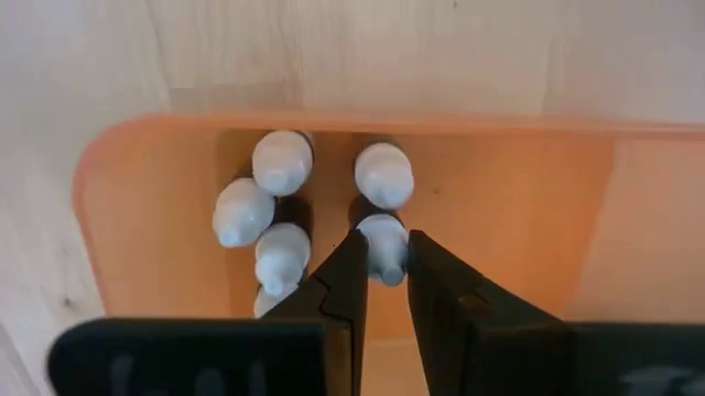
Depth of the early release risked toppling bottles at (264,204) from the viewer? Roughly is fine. The distance from the camera to the early release risked toppling bottles at (264,204) is 4 inches.
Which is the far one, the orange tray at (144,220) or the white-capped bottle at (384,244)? Of the orange tray at (144,220) and the white-capped bottle at (384,244), the one with the larger depth is the orange tray.
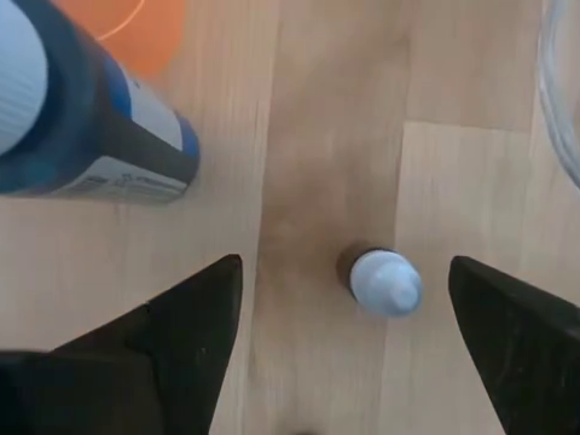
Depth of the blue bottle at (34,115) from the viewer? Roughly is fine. The distance from the camera to the blue bottle at (34,115) is 2 inches.
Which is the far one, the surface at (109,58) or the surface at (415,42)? Of the surface at (109,58) and the surface at (415,42), the one with the larger depth is the surface at (415,42).
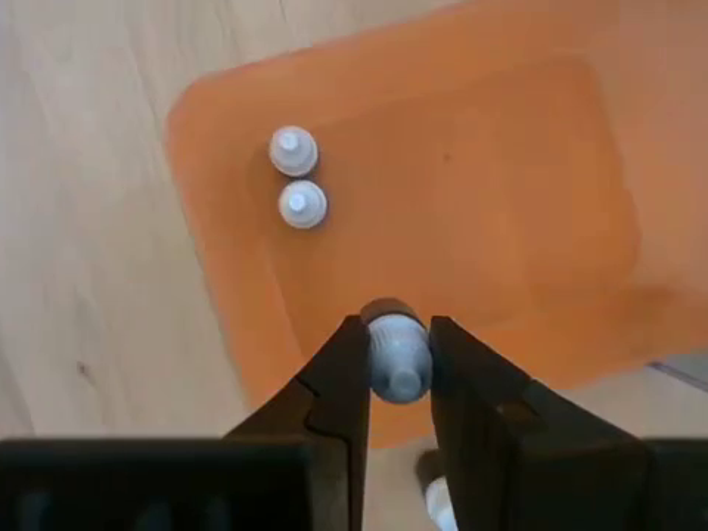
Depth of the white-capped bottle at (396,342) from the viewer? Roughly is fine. The distance from the camera to the white-capped bottle at (396,342) is 4 inches.
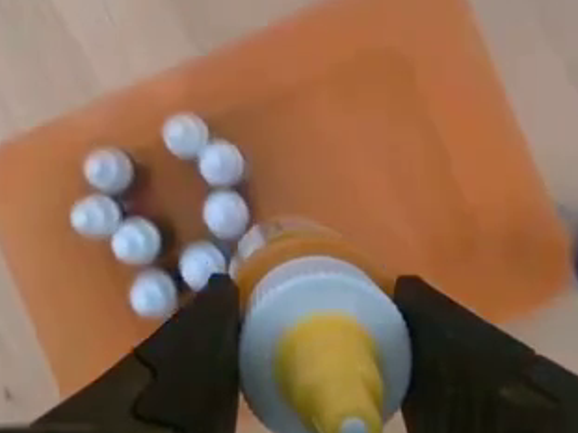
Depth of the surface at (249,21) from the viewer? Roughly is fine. The distance from the camera to the surface at (249,21) is 11 inches.
